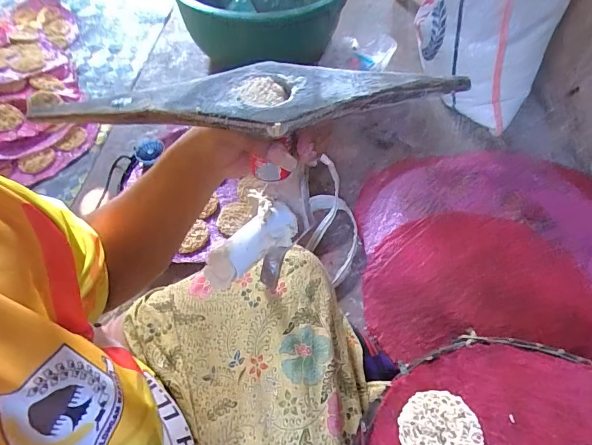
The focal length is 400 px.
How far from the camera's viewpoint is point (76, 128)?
0.902m

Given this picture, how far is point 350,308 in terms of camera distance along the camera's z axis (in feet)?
2.201

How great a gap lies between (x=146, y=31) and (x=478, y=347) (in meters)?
1.188

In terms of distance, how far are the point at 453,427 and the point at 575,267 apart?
1.490 feet

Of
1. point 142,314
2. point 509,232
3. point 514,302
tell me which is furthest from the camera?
point 509,232

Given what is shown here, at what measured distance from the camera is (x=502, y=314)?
0.630m

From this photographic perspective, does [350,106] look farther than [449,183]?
No

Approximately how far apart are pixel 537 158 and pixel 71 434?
2.958ft

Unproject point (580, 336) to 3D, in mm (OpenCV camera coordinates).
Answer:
(432, 173, 604)

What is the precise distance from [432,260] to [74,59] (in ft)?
3.408

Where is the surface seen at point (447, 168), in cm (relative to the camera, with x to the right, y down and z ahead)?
(30.5, -10.8, 80.5)

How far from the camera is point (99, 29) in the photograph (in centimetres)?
115.0

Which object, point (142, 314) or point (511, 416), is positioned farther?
point (142, 314)

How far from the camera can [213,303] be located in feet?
1.634

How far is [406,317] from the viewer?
2.128 ft

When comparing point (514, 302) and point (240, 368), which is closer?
point (240, 368)

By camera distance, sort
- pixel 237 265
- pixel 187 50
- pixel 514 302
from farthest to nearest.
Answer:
pixel 187 50 > pixel 514 302 > pixel 237 265

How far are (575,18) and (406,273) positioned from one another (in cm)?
63.3

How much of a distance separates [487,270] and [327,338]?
13.30 inches

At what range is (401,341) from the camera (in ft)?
2.070

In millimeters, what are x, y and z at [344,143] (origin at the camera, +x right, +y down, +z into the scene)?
(108, -174, 878)

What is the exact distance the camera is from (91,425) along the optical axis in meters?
0.238

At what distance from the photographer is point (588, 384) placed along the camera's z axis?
394 mm
